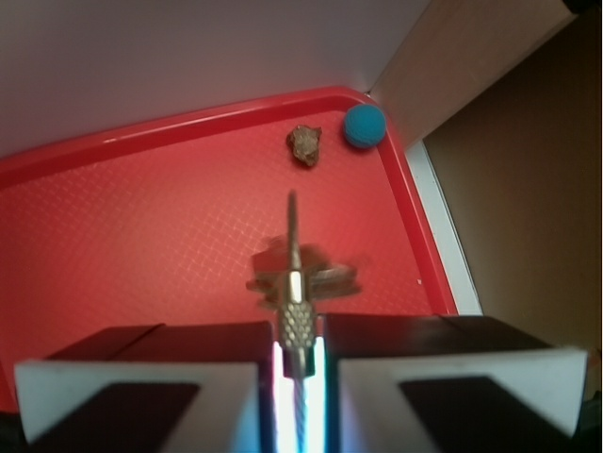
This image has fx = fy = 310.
<question>am i right that the spot at pixel (x=88, y=320) is further from camera than the spot at pixel (x=219, y=141)
Options: Yes | No</question>
<answer>No</answer>
<question>What's the z-distance of the spot at pixel (x=295, y=45) from the camera?
Options: 227 mm | 476 mm | 690 mm | 329 mm</question>
<answer>227 mm</answer>
<question>Give me the range from the camera to the spot at pixel (x=154, y=259).
Options: 255 mm | 62 mm | 31 mm | 126 mm</question>
<answer>255 mm</answer>
<question>how far is the spot at pixel (x=295, y=45) from the spot at pixel (x=18, y=57) in real life
Options: 83 mm | 182 mm | 56 mm | 123 mm</question>
<answer>182 mm</answer>
